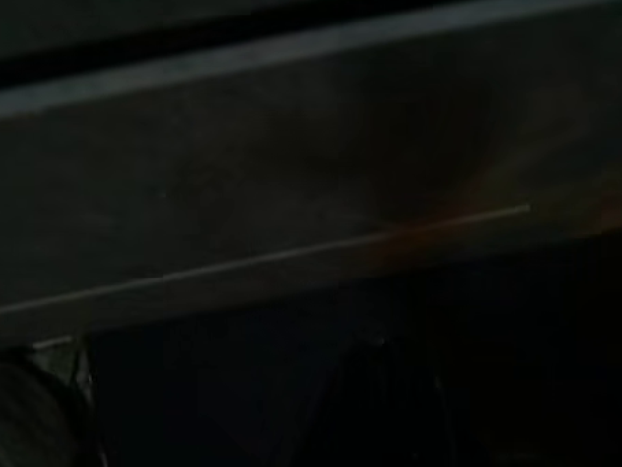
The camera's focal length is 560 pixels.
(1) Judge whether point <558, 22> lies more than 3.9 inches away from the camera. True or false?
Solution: True.
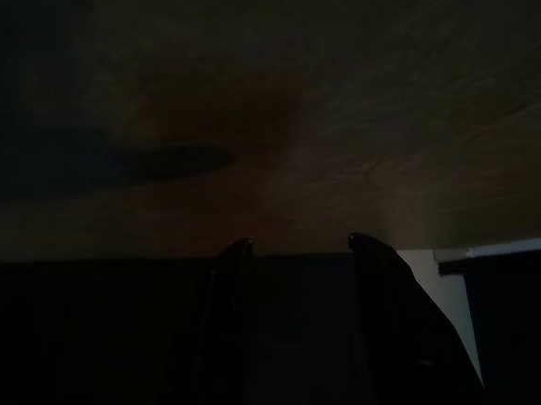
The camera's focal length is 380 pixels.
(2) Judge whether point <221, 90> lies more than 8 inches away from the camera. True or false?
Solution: False.
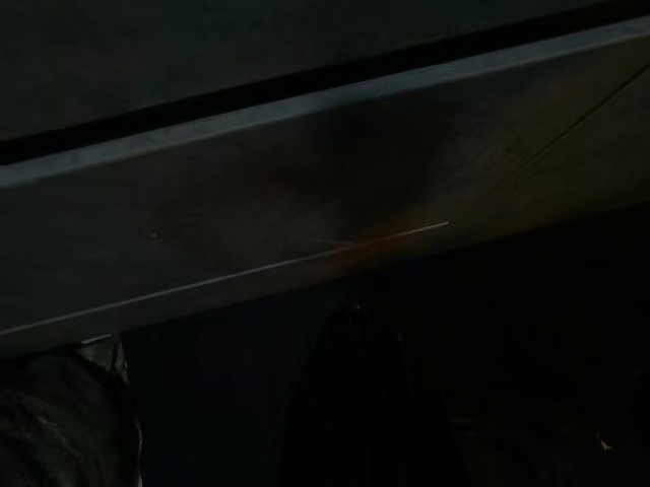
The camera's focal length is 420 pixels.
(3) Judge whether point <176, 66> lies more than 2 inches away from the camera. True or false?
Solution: True.
